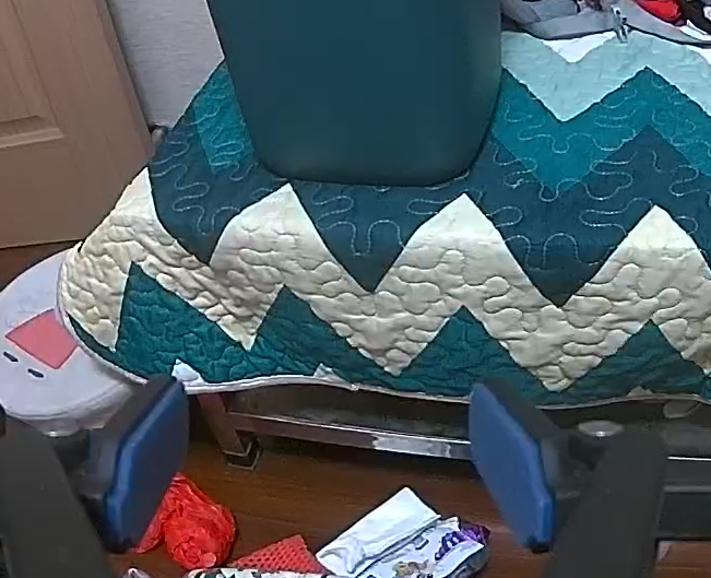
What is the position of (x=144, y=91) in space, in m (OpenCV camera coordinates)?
(-0.331, -0.307, 1.227)

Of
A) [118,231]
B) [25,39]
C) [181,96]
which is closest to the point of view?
[118,231]

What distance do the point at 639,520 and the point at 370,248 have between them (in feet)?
1.772

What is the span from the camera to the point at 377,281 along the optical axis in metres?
0.632

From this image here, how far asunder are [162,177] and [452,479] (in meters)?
0.446

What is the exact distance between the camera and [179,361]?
0.750 meters

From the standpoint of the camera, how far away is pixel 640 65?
71.9 cm

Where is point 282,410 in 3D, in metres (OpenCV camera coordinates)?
(-0.076, 0.127, 0.848)

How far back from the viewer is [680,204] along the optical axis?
1.877 feet

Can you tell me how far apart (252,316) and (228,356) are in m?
0.055

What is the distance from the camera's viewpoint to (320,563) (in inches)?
31.96

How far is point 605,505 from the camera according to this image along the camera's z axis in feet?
0.264

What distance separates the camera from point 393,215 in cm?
61.9

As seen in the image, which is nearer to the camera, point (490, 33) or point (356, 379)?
point (490, 33)

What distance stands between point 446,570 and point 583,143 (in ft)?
1.373

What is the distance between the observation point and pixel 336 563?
2.669ft

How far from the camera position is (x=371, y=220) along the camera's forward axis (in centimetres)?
62.0

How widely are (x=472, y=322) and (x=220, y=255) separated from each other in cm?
21.1

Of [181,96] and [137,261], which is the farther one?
[181,96]

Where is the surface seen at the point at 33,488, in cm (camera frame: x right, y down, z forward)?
(-3.4, 2.2, 8.1)

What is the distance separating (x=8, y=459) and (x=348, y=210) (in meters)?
0.549

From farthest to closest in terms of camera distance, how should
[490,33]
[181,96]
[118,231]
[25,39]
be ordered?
1. [181,96]
2. [25,39]
3. [118,231]
4. [490,33]

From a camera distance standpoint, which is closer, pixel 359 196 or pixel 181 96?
pixel 359 196
